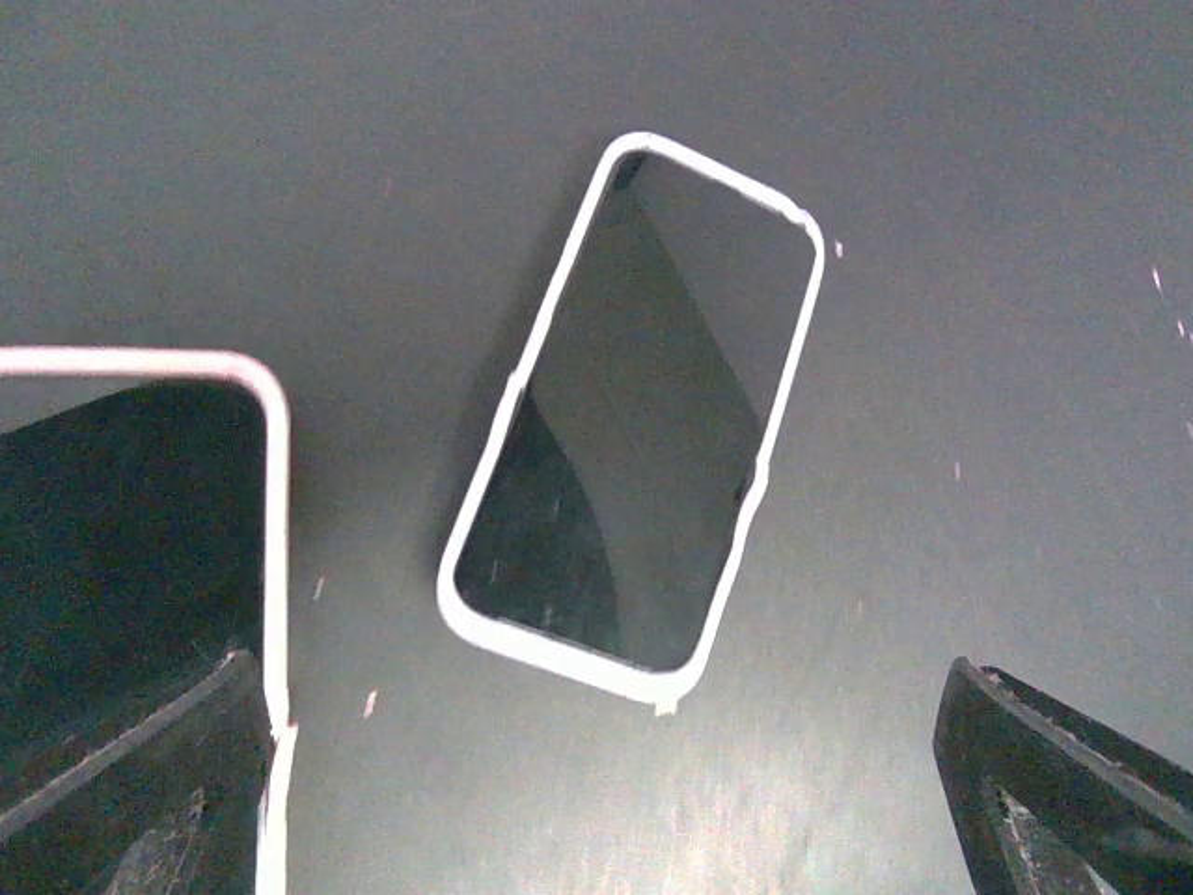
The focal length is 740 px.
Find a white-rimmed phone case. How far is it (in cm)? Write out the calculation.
Pixel: (657, 688)
Edges: (552, 669), (735, 173)
Span in the image = sqrt((735 - 552)^2 + (669 - 173)^2) = 529 px
Actual span ≈ 16.0 cm
Distance from the camera = focal length * actual span / span in the image = 740 * 16.0 / 529 = 22.4 cm
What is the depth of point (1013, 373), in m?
0.250
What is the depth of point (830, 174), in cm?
24.3
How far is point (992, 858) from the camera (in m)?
0.082
